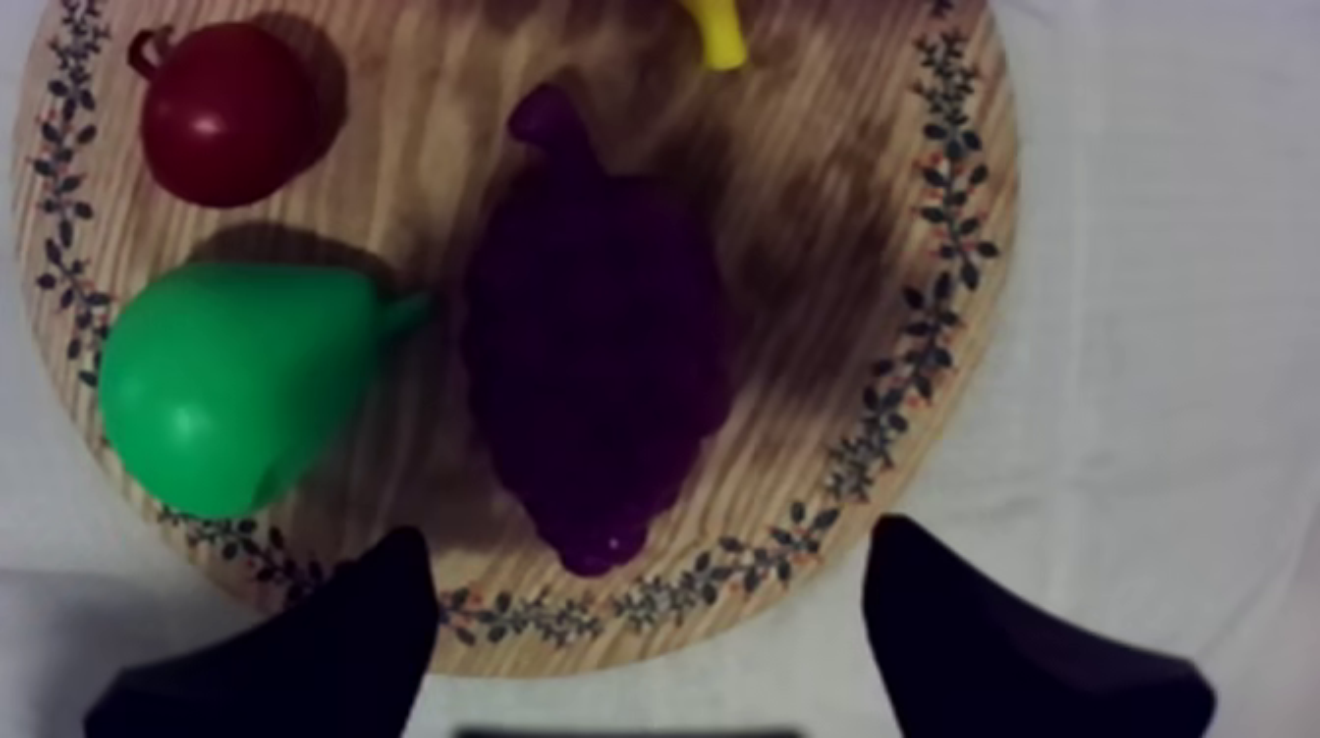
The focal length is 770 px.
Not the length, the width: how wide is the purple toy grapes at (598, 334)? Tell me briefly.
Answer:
6.2 centimeters wide.
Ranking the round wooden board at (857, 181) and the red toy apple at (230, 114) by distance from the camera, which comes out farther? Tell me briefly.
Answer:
That would be the round wooden board.
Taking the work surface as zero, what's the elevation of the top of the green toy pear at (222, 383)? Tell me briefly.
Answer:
Its top is 5.8 centimeters up.
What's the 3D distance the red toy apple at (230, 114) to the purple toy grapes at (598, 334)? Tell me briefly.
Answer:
9.8 centimeters or so.
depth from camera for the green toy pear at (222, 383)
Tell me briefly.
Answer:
Estimated at 14.5 centimeters.
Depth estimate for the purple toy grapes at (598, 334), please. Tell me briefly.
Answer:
It's roughly 16.3 centimeters from the lens.
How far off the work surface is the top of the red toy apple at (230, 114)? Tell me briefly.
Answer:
Its top is 4.2 centimeters up.
